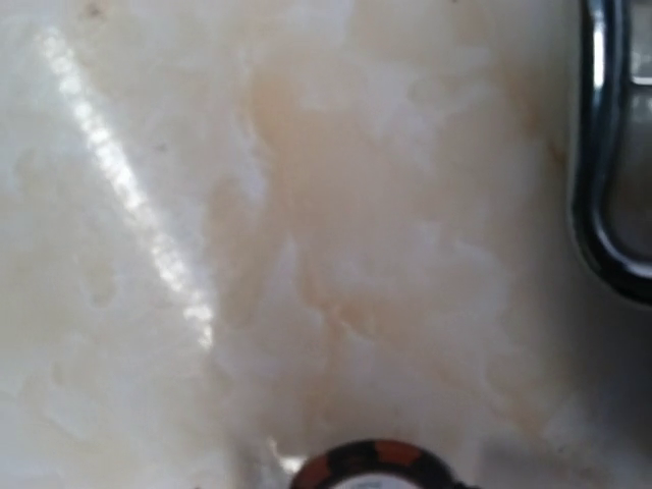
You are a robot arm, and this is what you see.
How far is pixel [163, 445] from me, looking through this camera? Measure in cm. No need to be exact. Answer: 11 cm
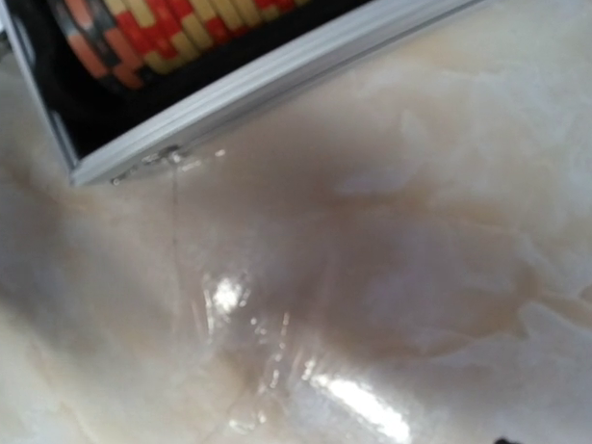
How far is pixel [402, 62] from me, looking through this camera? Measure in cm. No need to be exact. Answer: 11 cm
